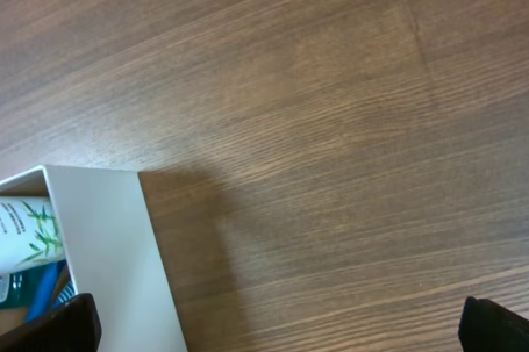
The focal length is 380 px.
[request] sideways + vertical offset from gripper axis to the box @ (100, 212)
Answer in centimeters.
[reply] Shift 13.8 centimeters to the left and 6.6 centimeters down.
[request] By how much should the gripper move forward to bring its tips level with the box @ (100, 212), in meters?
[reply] It's 0.164 meters.
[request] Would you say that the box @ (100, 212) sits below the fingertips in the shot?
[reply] No.
